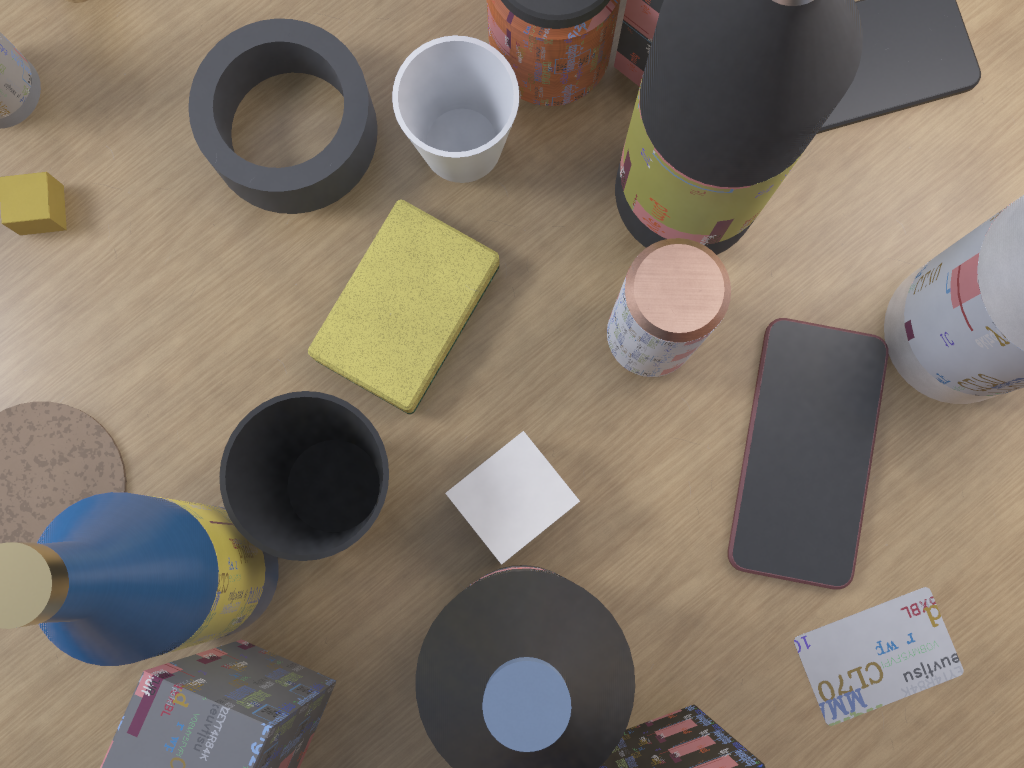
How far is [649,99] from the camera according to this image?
582mm

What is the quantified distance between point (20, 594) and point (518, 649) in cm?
17.6

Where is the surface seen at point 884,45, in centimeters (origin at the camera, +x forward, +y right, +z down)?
(77.1, 22.8, -20.8)

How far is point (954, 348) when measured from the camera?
0.658 meters

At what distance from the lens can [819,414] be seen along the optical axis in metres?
0.741

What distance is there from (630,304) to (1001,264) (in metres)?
0.173

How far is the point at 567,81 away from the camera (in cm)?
73.2

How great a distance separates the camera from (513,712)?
424mm

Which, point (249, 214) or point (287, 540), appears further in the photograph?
point (249, 214)

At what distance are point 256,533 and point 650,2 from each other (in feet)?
1.136

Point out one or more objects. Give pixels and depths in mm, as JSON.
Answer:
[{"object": "card", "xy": [878, 656], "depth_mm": 730}, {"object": "block", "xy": [32, 203], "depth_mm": 739}]

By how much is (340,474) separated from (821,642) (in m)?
0.298

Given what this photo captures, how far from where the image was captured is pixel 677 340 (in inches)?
24.54

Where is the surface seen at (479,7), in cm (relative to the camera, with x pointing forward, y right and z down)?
(78.4, -2.0, -23.5)

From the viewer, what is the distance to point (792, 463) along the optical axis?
0.738m

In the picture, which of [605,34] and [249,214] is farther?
[249,214]

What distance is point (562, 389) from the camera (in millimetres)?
752

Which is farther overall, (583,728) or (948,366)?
(948,366)
